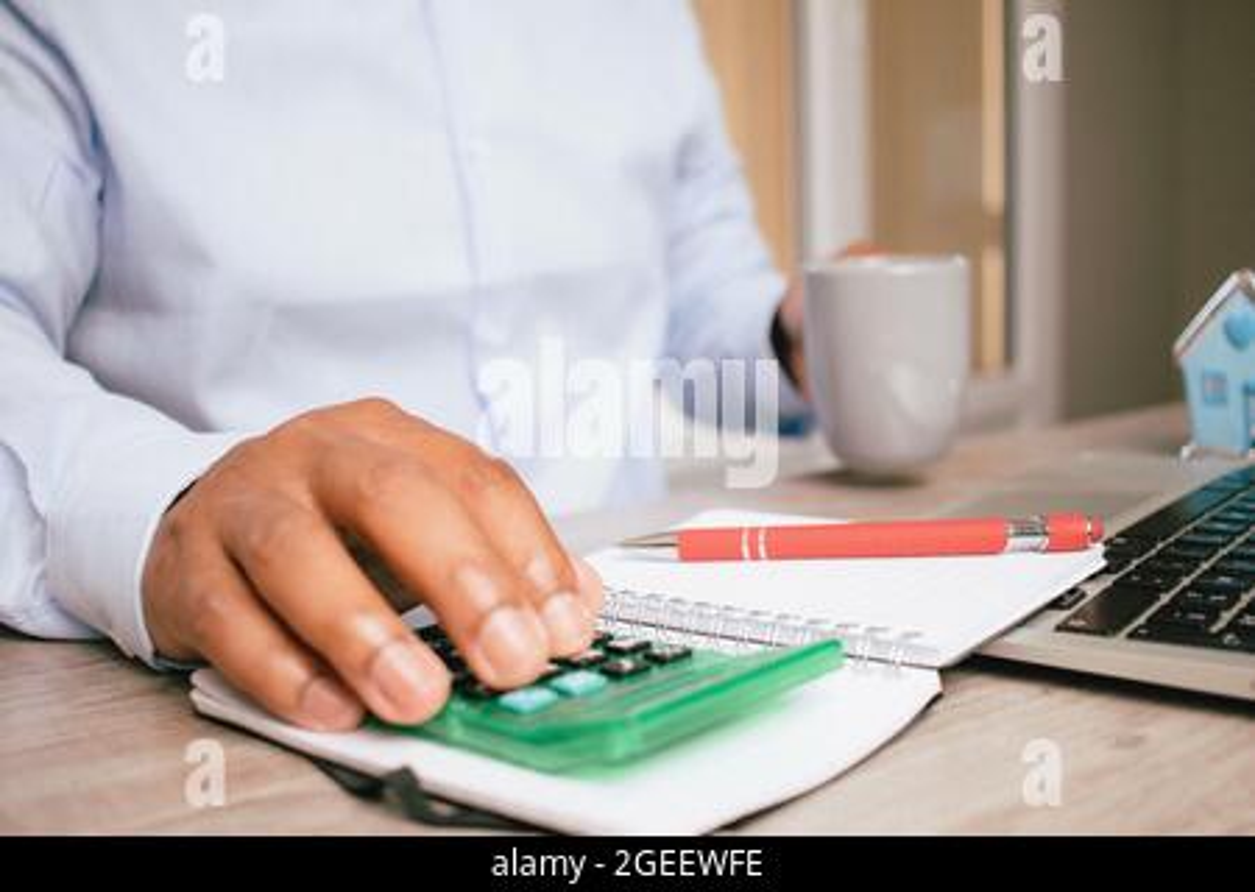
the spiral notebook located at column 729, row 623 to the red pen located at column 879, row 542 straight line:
8.1 cm
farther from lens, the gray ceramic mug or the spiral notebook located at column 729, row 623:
The gray ceramic mug
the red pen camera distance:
60.4 cm
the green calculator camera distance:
46.7 cm
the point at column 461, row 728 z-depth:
47.4 cm
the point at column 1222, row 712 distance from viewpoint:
50.4 cm
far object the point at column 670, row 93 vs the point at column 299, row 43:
The point at column 670, row 93
